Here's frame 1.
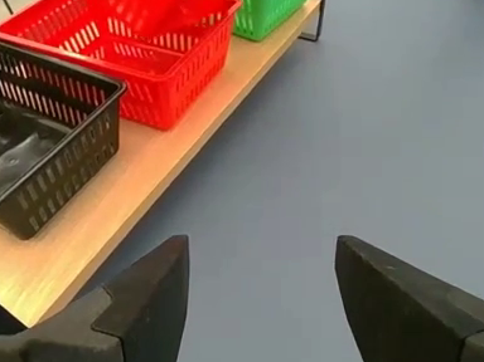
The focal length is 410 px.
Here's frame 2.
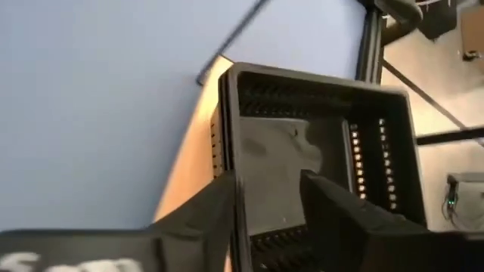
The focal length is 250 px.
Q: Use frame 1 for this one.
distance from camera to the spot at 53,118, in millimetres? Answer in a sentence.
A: In camera coordinates, the spot at 53,118 has a depth of 300 mm.
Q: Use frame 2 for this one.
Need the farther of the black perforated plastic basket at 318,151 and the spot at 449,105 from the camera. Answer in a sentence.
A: Between the black perforated plastic basket at 318,151 and the spot at 449,105, the more distant from the lens is the spot at 449,105.
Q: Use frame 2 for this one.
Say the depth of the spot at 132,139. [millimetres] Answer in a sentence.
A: In camera coordinates, the spot at 132,139 has a depth of 194 mm.
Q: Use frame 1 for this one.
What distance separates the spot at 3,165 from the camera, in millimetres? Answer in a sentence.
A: The z-distance from the camera to the spot at 3,165 is 283 mm.
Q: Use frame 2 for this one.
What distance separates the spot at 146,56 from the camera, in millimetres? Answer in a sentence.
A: The distance between the lens and the spot at 146,56 is 210 mm.
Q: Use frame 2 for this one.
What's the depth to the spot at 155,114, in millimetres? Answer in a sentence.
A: Measured from the camera, the spot at 155,114 is 206 mm away.
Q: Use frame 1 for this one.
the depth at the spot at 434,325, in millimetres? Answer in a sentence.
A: The photo places the spot at 434,325 at a depth of 64 mm.
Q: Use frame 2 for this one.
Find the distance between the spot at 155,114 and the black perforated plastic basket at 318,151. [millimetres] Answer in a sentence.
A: A straight line from the spot at 155,114 to the black perforated plastic basket at 318,151 would be 143 mm long.
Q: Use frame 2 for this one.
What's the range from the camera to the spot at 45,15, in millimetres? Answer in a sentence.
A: By my estimate, the spot at 45,15 is 180 mm from the camera.
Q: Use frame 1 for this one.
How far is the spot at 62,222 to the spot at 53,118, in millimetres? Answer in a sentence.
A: A string stretched from the spot at 62,222 to the spot at 53,118 would measure 97 mm.
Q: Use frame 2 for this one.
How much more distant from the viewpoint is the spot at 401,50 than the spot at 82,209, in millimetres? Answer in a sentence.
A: With the spot at 82,209 set to zero depth, the spot at 401,50 sits at 1981 mm.
